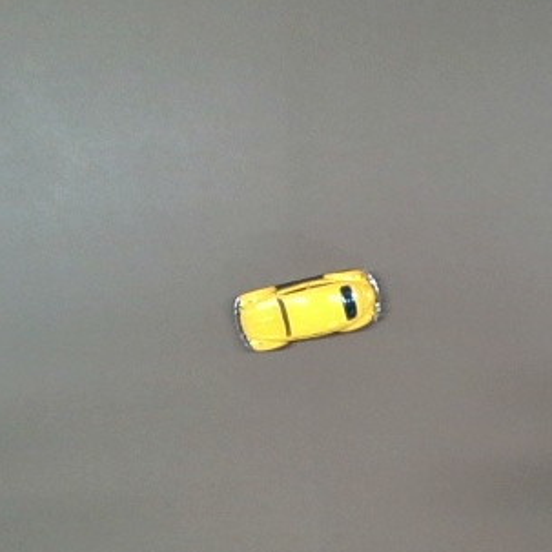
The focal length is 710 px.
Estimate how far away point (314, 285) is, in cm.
53.3
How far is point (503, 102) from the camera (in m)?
0.54
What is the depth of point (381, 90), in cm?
53.4
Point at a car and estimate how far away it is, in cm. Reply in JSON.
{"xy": [314, 310], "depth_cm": 52.7}
